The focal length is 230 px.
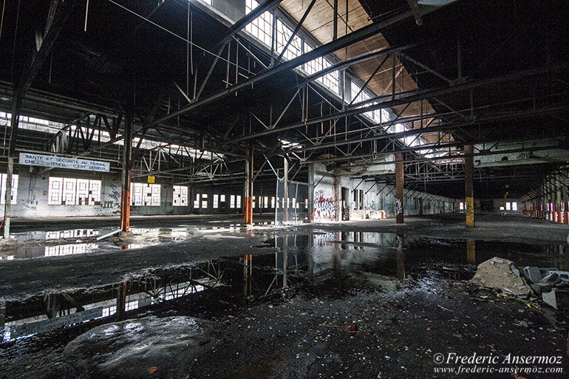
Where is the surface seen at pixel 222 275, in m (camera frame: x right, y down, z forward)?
(-1.32, 1.85, 5.00)

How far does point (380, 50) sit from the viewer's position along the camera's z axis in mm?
7902

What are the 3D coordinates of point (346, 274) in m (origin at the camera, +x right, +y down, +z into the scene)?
(1.37, 1.88, 5.18)

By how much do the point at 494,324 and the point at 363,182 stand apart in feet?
88.9

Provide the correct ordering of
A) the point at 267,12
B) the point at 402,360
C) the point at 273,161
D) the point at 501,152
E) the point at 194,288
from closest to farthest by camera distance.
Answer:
the point at 402,360 < the point at 194,288 < the point at 267,12 < the point at 501,152 < the point at 273,161

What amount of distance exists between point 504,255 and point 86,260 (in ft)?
40.6

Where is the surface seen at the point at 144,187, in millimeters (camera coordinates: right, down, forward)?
(-17982, -285, 30078)

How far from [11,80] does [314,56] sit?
11607mm

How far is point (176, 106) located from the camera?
1171cm

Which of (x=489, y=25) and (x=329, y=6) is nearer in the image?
(x=489, y=25)

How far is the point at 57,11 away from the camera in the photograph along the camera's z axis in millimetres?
5480

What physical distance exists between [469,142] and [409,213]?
2986cm

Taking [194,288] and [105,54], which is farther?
[105,54]

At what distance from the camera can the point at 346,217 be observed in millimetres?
25500

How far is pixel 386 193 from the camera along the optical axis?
1357 inches

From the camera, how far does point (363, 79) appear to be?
50.8 feet

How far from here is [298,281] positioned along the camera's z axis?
15.4 feet

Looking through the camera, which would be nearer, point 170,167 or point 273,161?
point 273,161

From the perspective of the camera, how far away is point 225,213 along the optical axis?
3797cm

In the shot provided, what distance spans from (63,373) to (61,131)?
19.3 metres

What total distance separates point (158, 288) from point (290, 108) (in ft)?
37.6

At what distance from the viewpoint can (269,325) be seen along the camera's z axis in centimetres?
293

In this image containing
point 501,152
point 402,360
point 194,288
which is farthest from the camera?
point 501,152
